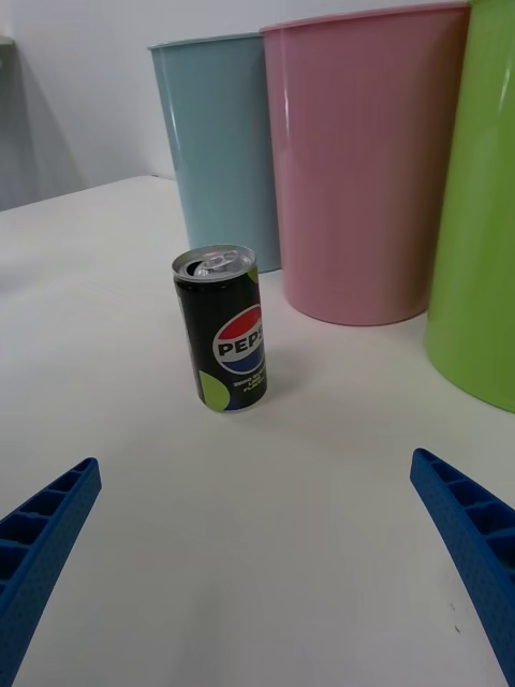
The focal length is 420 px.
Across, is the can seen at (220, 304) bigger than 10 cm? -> Nope.
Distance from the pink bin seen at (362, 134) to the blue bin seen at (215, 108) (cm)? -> 16.1 cm.
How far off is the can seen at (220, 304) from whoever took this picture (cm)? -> 24.4 cm.
